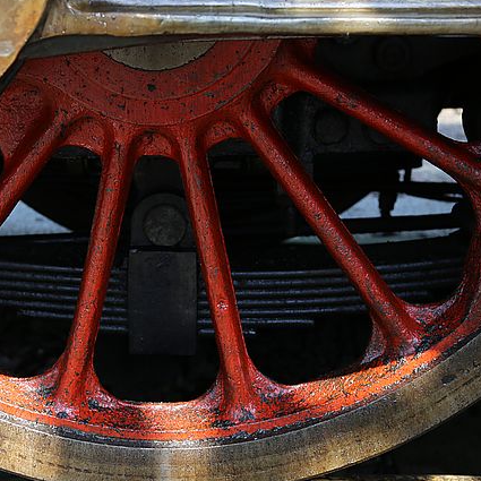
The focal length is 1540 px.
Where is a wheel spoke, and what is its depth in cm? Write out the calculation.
Position in the image: (95, 274)
Edges: (68, 405), (122, 143)
Apparent span = √((122 − 68)² + (405 − 143)²) = 268 px
Actual span ≈ 40.0 cm
Depth = focal length × actual span / apparent span = 1540 × 40.0 / 268 = 229.9 cm
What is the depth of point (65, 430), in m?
2.242
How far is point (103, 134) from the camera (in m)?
2.357
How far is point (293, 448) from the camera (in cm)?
219.5
